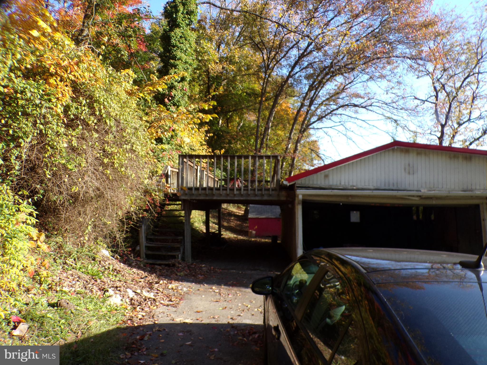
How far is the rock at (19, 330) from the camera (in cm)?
400.0
